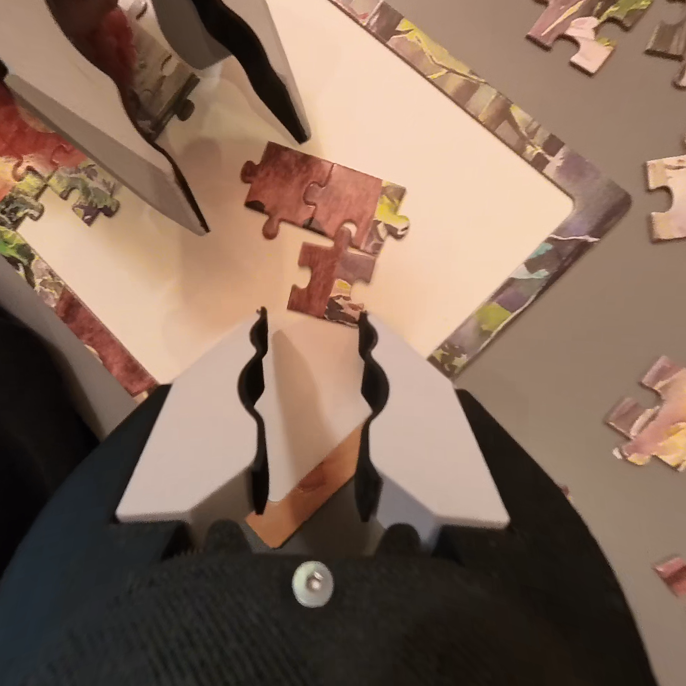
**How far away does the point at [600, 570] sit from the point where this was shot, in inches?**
Approximately 2.3 in.

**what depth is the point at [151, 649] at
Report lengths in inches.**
About 1.6 in.

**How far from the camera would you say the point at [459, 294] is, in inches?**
The point at [459, 294] sits about 6.1 in away.

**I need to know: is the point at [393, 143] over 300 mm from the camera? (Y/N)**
N.

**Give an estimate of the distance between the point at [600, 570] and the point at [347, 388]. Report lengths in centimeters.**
Roughly 10.9 cm in a straight line.

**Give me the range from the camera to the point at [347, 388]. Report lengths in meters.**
About 0.160 m from the camera.

